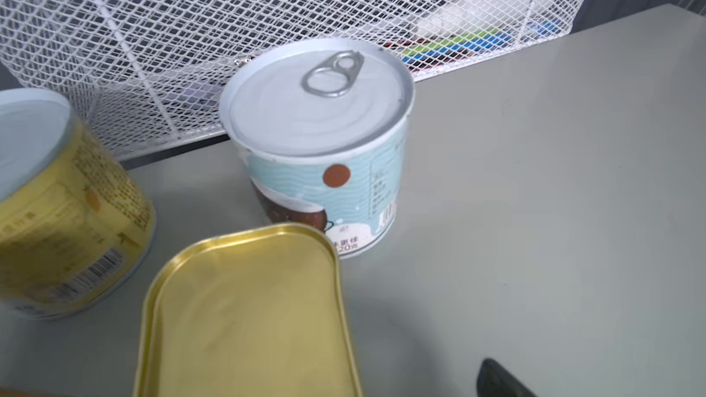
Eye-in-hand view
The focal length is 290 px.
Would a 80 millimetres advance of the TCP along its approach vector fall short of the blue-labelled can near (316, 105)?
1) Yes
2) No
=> 2
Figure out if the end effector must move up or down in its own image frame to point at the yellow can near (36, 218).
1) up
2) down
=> 1
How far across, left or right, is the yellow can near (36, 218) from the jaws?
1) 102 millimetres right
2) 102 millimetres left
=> 2
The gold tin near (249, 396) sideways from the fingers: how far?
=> 19 millimetres left.
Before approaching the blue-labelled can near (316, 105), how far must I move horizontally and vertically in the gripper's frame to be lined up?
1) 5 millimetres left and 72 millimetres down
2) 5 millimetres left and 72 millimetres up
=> 2
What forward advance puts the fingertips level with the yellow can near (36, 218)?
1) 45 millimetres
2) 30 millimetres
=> 2
